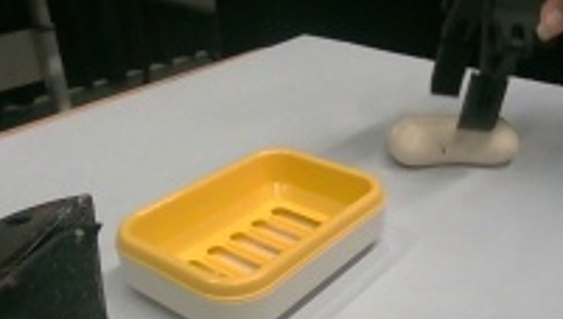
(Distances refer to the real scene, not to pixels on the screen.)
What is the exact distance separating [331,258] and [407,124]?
15.9 centimetres

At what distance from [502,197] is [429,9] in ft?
1.672

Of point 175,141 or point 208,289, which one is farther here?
point 175,141

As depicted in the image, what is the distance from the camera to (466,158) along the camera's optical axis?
42.7cm

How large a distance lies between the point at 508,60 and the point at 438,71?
0.318 feet

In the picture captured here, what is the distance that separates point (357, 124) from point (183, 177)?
160mm

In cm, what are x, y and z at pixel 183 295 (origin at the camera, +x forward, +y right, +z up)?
(27.5, -4.4, -6.1)

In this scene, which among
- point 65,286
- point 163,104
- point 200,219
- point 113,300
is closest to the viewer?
point 65,286

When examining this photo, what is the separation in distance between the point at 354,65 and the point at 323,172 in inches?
12.78

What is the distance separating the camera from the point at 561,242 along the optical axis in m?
0.341

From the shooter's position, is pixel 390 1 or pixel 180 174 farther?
pixel 390 1

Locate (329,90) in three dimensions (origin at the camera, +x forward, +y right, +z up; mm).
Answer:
(597, 47, 66)

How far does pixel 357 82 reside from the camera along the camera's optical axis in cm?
61.8

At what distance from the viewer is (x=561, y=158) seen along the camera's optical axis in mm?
441

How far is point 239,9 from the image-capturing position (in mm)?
1207

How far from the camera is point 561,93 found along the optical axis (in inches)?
22.41

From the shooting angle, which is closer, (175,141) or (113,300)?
(113,300)

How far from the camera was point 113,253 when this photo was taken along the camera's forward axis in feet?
1.162

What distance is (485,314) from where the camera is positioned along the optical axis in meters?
0.287

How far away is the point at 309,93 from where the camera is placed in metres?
0.588

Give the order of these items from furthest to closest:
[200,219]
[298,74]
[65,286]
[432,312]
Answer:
[298,74] → [200,219] → [432,312] → [65,286]

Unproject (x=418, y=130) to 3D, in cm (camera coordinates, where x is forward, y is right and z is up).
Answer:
(42.2, 9.6, 2.0)

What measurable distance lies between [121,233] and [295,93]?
31.7 centimetres
